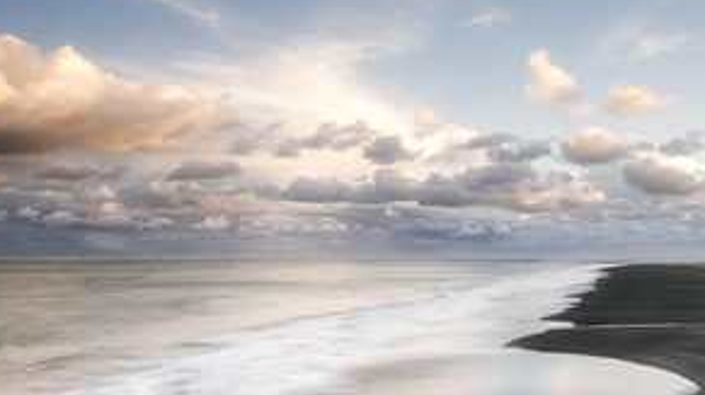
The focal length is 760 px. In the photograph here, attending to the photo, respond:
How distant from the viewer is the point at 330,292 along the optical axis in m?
48.9

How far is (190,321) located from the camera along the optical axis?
2846 centimetres

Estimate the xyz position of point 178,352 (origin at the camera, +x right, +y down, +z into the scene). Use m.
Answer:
(-4.06, 3.68, 19.13)

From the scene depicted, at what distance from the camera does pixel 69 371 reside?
16.4 m

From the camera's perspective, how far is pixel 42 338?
77.4 ft

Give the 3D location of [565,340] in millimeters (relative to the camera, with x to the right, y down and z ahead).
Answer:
(4873, 3210, 16947)

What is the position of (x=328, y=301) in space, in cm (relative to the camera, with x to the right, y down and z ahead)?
(-98, 514, 3864)

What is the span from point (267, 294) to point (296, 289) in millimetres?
6299

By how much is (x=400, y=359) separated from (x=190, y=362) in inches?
184

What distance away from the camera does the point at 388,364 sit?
15.3 meters

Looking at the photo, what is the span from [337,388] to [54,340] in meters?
12.8

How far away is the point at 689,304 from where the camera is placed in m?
27.2

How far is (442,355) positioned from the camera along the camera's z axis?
52.9 feet

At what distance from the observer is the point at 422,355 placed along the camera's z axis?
16.4 metres

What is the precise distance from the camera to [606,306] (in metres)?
27.5

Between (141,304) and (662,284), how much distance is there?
29045mm

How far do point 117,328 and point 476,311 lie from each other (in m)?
12.8
